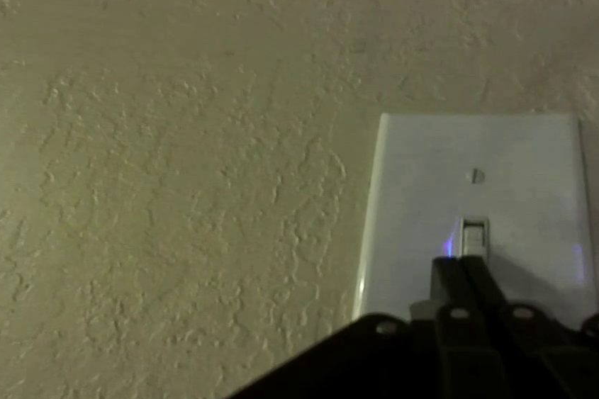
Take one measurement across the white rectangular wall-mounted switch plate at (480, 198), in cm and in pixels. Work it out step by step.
Actual size ~ 8.2 cm
Edges: (367, 211), (589, 220)
Size in the image = sqrt((589 - 367)**2 + (220 - 211)**2) = 222 px
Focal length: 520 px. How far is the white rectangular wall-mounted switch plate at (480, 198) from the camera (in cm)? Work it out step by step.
Depth = focal length * actual size / size in the image = 520 * 8.2 / 222 = 19.2 cm
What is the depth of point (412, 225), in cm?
19.7
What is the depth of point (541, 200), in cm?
19.5
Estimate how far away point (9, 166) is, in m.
0.239
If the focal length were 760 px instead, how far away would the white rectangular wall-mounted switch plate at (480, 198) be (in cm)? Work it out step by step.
Depth = focal length * actual size / size in the image = 760 * 8.2 / 222 = 28.1 cm
